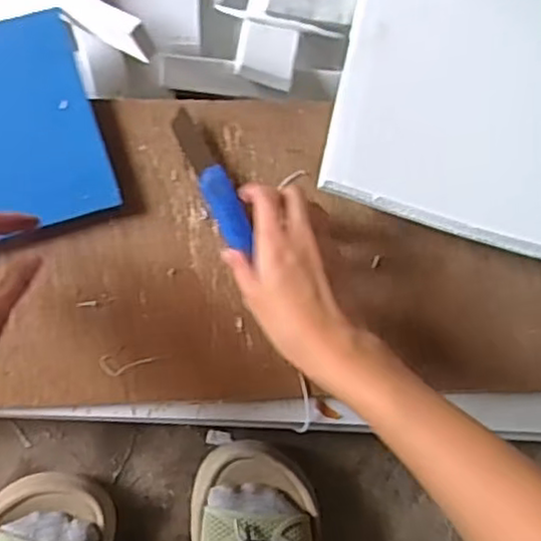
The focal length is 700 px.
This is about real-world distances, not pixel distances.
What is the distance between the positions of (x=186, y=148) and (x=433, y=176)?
0.596 feet

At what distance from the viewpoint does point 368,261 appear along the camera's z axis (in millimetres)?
550

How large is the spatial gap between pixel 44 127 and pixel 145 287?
5.33 inches

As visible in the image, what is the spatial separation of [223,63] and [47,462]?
353 millimetres

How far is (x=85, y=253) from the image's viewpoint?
50.3 centimetres

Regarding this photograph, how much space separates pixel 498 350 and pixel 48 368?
34.0 cm

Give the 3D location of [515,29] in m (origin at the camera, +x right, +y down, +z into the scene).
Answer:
(0.198, -0.197, 0.602)

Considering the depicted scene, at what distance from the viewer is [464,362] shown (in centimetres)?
56.2

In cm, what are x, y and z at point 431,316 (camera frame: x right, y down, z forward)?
(12.3, 3.6, 56.0)

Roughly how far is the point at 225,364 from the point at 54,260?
0.479ft

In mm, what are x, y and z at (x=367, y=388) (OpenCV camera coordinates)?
(54, 67, 403)

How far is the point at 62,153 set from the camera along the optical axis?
0.495 metres

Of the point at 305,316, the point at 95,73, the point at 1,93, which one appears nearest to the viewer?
the point at 305,316

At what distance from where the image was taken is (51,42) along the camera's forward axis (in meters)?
0.500

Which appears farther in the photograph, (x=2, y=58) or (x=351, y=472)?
(x=351, y=472)

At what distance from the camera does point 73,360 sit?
1.627 feet

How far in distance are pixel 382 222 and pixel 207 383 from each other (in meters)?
0.183

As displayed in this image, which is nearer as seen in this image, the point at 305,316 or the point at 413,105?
the point at 305,316

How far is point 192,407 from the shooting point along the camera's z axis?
0.518 m

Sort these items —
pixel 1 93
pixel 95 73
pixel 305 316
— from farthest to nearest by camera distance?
pixel 95 73 > pixel 1 93 > pixel 305 316

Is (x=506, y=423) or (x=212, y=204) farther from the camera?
(x=506, y=423)

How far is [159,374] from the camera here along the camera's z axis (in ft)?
1.674

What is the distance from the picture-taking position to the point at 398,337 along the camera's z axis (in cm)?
56.2
